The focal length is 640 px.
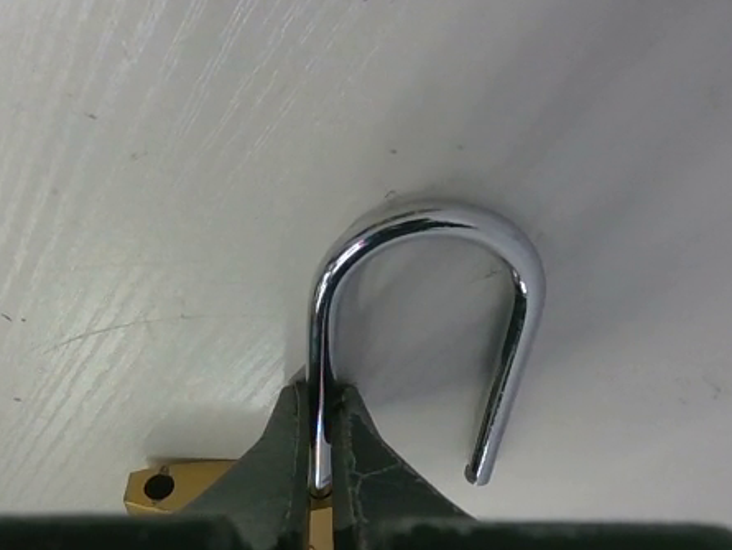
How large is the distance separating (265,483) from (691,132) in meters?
0.088

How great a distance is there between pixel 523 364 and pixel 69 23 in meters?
0.105

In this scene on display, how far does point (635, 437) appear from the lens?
0.159 metres

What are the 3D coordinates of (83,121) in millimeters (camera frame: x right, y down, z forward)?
(-47, -25, 106)

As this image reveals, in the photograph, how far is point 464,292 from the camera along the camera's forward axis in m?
0.129

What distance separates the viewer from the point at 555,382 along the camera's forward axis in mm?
146

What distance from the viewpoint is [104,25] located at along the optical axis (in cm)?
9.7

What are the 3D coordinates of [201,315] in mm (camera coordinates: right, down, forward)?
(-34, 8, 132)

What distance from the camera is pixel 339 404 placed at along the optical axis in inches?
4.99

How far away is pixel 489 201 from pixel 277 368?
2.34 inches

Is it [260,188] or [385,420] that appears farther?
[385,420]

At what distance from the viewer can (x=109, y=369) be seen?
14.2 centimetres

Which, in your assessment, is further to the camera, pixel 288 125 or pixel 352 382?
pixel 352 382

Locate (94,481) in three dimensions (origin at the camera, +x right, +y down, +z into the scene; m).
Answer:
(-0.075, 0.057, 0.170)

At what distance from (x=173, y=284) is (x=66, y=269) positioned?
2.1 centimetres

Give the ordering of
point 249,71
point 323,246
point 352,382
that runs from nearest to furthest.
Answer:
point 249,71 < point 323,246 < point 352,382

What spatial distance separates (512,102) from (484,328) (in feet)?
0.159

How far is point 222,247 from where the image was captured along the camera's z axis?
12.2 centimetres

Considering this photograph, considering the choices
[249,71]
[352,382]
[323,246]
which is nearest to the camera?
[249,71]

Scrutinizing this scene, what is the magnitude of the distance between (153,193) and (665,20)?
0.283ft

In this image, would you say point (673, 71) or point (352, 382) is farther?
point (352, 382)

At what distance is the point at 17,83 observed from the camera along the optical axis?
4.00 inches

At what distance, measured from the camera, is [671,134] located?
0.110 meters
